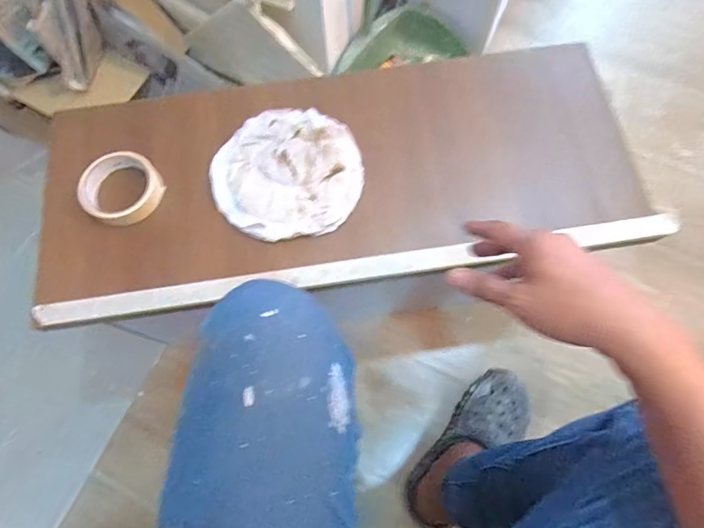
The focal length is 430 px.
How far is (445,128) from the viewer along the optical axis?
567 mm

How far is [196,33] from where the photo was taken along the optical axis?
0.89m

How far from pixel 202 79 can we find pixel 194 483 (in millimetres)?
690

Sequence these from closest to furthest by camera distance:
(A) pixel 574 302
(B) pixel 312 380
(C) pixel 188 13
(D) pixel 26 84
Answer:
(A) pixel 574 302 → (B) pixel 312 380 → (D) pixel 26 84 → (C) pixel 188 13

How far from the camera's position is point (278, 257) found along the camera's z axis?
51.8 cm

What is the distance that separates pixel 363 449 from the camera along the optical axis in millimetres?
741

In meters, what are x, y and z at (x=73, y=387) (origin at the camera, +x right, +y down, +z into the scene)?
(-0.517, 0.229, 0.805)

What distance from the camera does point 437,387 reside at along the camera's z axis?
2.570 feet

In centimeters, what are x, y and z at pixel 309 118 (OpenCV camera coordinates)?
(-5.6, -19.0, 56.8)

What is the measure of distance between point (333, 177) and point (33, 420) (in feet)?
2.38

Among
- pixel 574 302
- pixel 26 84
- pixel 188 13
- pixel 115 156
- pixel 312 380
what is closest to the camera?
pixel 574 302

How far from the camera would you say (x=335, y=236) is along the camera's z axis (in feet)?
1.73

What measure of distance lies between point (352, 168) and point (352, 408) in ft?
0.97

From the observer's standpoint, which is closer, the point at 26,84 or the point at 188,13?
the point at 26,84

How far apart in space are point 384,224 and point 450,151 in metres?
0.13

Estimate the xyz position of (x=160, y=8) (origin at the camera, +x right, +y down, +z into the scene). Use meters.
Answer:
(-0.389, -0.518, 0.881)

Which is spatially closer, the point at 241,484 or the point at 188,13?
the point at 241,484

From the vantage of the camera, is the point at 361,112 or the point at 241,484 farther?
the point at 361,112

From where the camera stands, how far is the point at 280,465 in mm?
324

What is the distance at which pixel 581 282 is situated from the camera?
11.76 inches

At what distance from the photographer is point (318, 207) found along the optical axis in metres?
0.53

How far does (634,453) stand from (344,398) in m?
0.23

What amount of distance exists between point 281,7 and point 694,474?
0.86m
